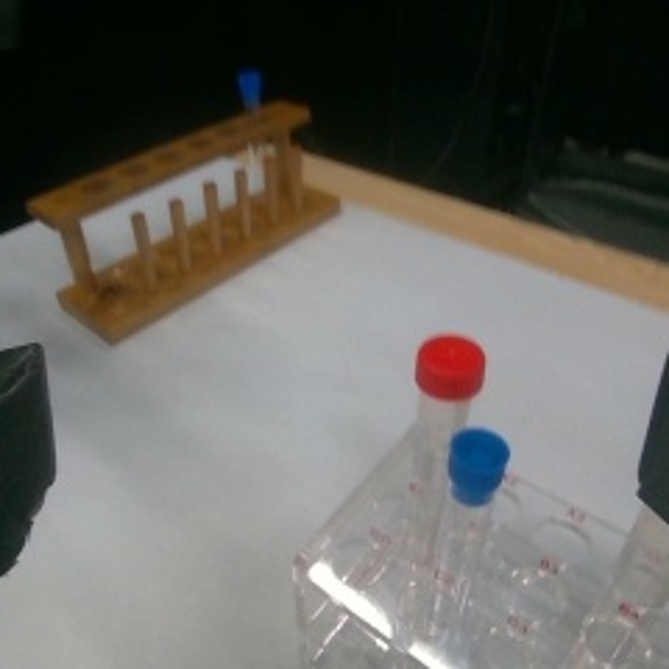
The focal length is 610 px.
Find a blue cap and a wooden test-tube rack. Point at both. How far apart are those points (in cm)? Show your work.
Blue cap: at (478, 455), depth: about 16.9 cm
Wooden test-tube rack: at (118, 299), depth: about 41.9 cm
Difference across the image: about 17.8 cm
Depth difference = 41.9 - 16.9 = 25.0 cm
Total distance = sqrt(difference across the image^2 + depth difference^2) = sqrt(17.8^2 + 25.0^2) = 30.7 cm
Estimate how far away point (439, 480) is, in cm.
21.1
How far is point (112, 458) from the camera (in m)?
0.327
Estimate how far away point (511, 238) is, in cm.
52.2
